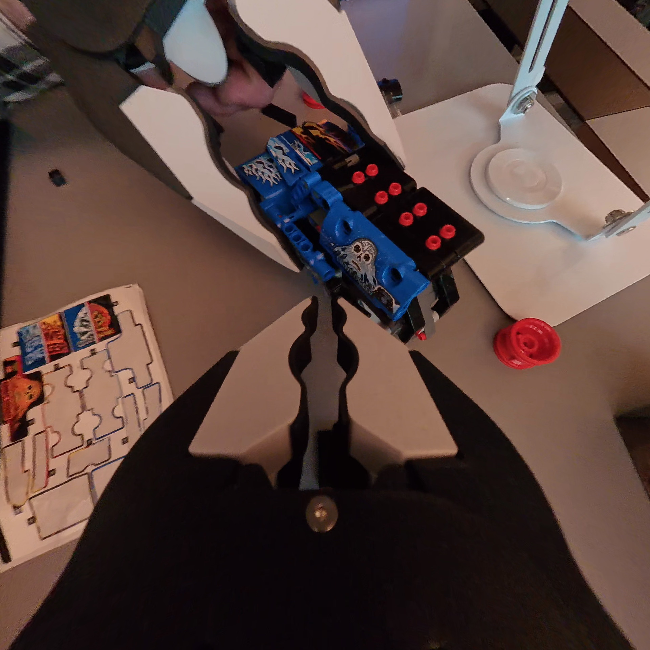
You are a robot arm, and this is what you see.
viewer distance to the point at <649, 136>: 0.26 m
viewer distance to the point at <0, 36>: 0.15 m
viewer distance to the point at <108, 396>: 0.18 m
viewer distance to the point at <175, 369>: 0.18 m
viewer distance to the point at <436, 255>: 0.11 m
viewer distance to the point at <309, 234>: 0.16 m
